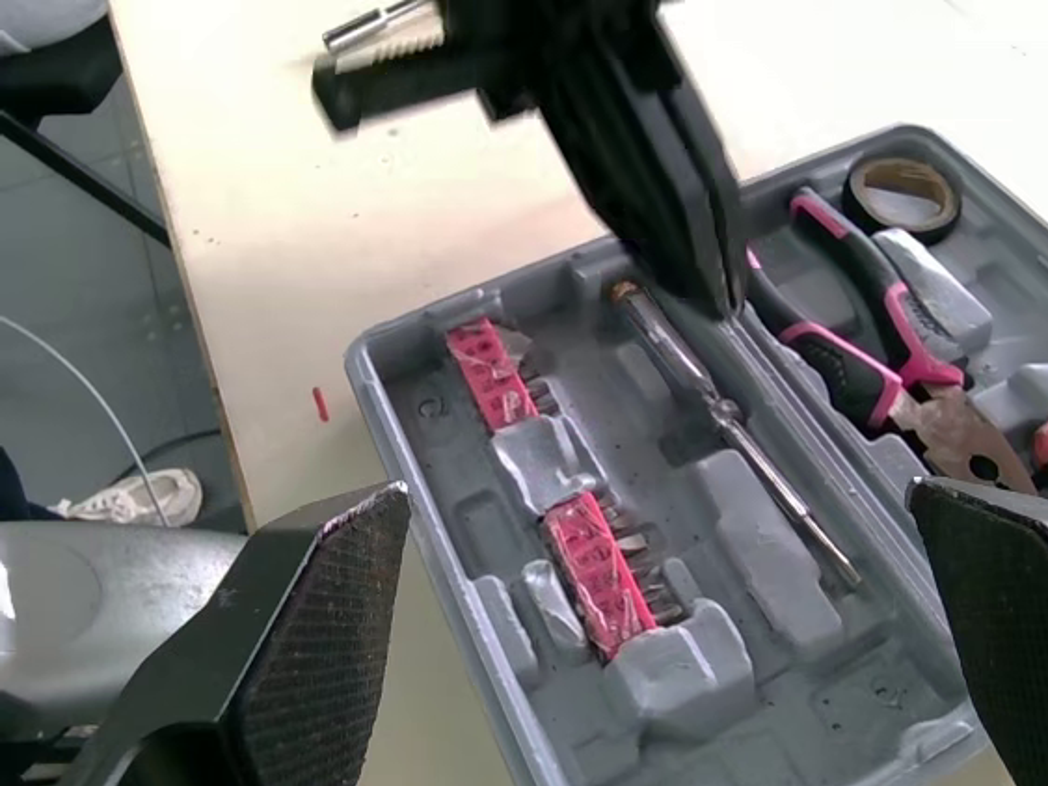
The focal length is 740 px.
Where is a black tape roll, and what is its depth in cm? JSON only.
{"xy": [875, 177], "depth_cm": 28.7}
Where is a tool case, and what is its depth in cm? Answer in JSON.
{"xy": [697, 762], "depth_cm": 18.8}
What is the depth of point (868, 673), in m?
0.20
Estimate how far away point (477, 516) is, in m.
0.23
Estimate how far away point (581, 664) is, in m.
0.20
